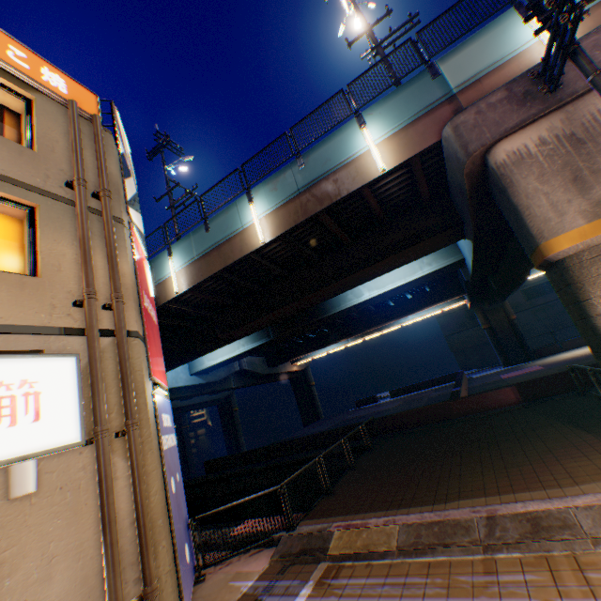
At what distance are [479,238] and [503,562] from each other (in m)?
9.91

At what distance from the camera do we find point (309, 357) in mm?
38250

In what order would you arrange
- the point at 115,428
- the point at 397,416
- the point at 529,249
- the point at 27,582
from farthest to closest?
the point at 397,416 → the point at 529,249 → the point at 115,428 → the point at 27,582

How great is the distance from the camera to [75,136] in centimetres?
694

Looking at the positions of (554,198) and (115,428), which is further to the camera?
(554,198)

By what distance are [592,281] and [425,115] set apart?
6572mm

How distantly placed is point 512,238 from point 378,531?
11.5 m

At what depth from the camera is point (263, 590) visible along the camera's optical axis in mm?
6223

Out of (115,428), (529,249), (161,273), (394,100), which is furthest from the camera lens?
(161,273)

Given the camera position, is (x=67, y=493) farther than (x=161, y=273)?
No

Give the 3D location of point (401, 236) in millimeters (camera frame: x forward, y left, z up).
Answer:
(12711, -4270, 2721)

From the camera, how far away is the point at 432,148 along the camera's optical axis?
9.37 metres

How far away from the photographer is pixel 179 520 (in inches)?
270

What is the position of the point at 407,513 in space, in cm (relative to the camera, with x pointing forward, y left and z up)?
(718, -255, -508)

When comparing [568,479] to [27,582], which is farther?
[568,479]

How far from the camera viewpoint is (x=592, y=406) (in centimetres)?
1076

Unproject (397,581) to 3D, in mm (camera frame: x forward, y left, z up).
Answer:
(5246, -1697, -4910)

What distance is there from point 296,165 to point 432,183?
531 centimetres

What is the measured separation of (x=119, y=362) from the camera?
19.1 ft

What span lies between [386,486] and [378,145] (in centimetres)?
1093

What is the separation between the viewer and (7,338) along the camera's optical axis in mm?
4727

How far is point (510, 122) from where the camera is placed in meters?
7.51

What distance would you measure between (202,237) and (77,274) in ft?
25.5
